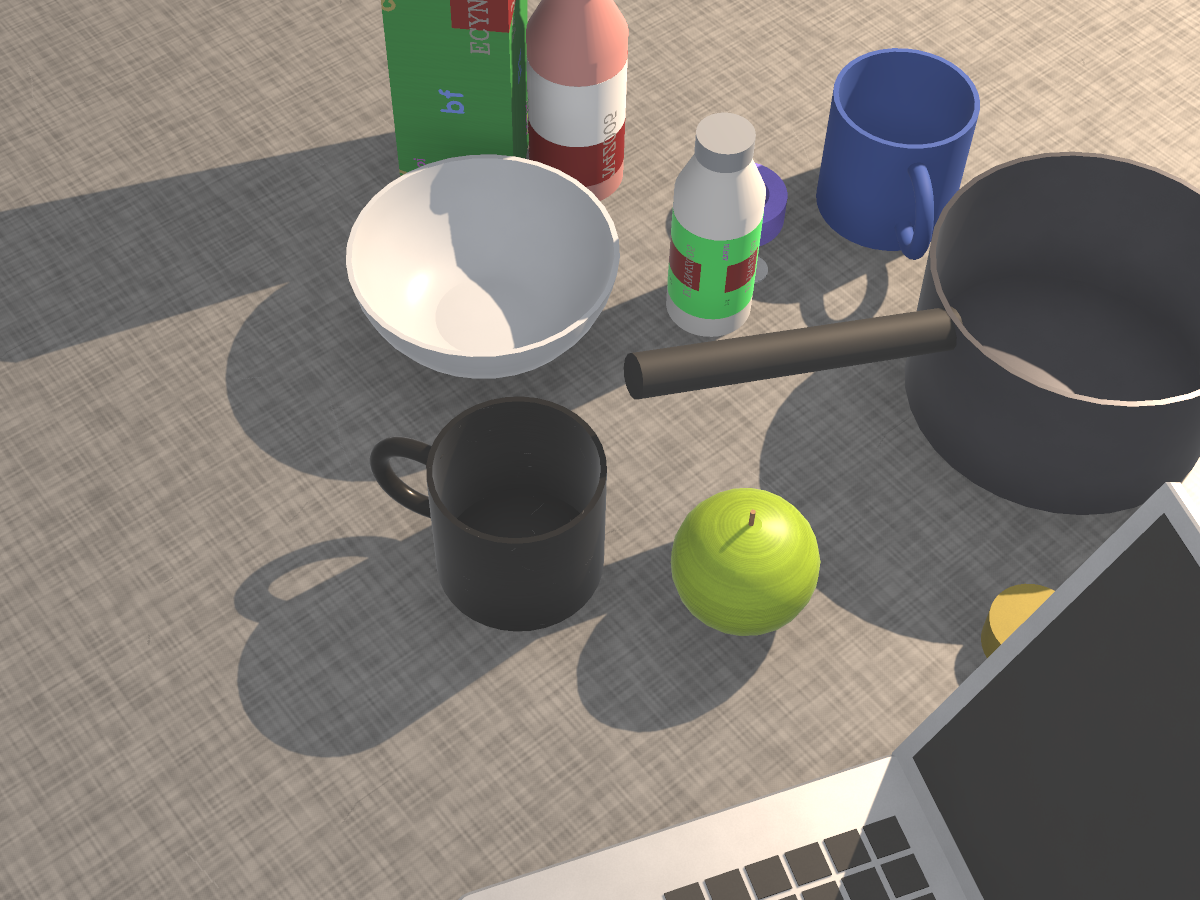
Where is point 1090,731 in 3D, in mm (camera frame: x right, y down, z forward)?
(198, 114, 687)

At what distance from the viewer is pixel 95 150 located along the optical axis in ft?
3.356

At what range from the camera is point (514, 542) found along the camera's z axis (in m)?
0.769

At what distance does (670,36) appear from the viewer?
1092 millimetres

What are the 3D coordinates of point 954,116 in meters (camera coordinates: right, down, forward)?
(0.203, -0.191, 0.977)

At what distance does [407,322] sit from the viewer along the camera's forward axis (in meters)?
0.934

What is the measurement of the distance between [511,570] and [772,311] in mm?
256

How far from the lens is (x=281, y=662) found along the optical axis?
0.820m

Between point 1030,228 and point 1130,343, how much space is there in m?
0.084

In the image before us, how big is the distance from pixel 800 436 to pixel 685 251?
11.5 cm

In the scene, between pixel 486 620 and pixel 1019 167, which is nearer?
pixel 486 620

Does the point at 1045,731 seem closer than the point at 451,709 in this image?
Yes

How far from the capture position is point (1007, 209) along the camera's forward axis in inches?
36.29

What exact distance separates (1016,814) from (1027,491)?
0.205m

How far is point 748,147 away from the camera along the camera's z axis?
2.781 feet

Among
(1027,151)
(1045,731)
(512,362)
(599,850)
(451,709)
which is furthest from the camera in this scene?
(1027,151)

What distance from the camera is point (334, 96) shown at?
3.458 ft
